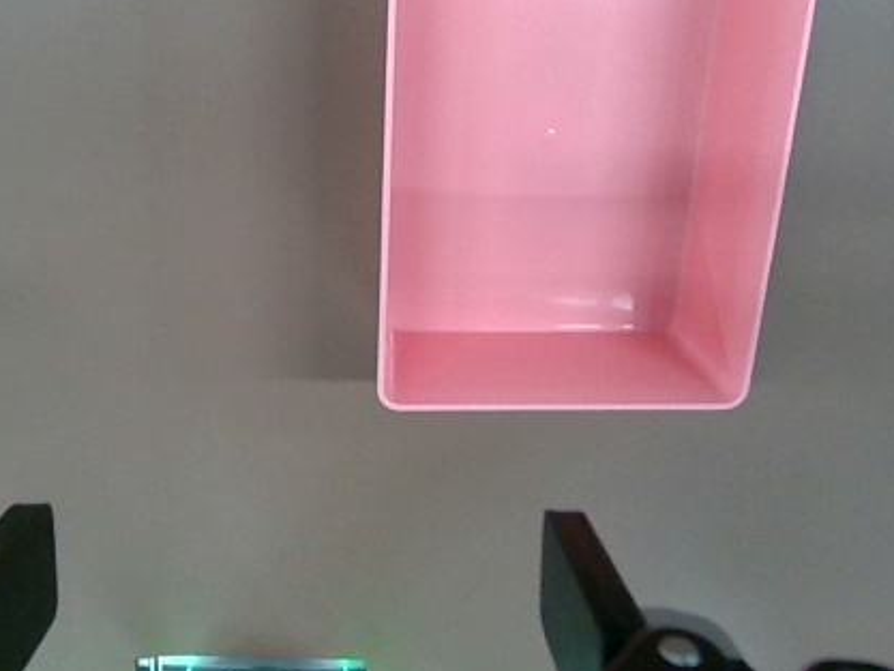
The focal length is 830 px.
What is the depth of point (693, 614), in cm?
70.9
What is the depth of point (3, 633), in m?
0.128
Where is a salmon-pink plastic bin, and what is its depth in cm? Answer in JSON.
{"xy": [601, 28], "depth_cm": 56.1}
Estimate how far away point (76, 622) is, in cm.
69.0
